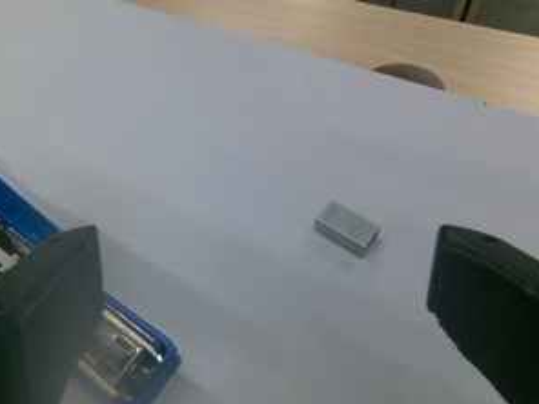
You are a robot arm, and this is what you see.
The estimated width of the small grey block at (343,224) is 1.5 centimeters.
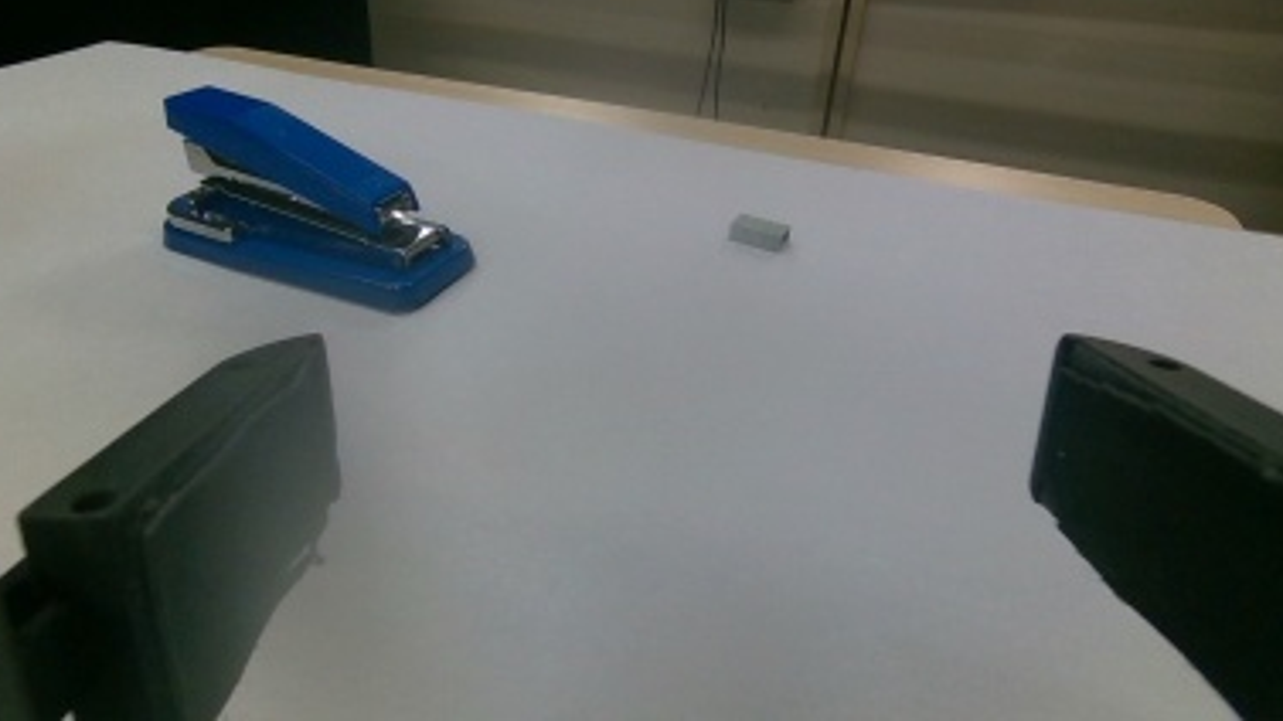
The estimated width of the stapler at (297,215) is 5.8 centimeters.
